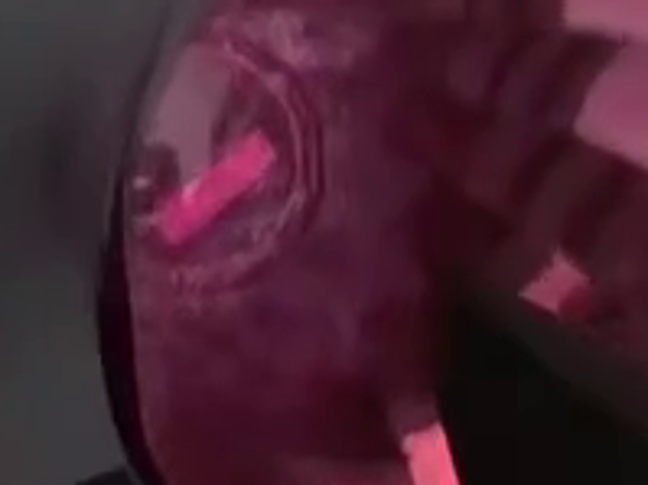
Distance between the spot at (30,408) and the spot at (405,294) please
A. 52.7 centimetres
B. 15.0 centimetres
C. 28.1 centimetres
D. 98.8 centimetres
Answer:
B. 15.0 centimetres
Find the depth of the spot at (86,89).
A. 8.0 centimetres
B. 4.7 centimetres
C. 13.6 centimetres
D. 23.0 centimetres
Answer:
D. 23.0 centimetres
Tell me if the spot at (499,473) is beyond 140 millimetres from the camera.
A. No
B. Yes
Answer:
A. No
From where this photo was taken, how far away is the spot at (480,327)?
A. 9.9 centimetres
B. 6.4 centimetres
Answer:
A. 9.9 centimetres
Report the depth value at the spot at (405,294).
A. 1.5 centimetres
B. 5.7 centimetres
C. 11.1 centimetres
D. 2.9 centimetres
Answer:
C. 11.1 centimetres
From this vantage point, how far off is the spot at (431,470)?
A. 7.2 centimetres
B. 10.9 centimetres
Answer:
B. 10.9 centimetres
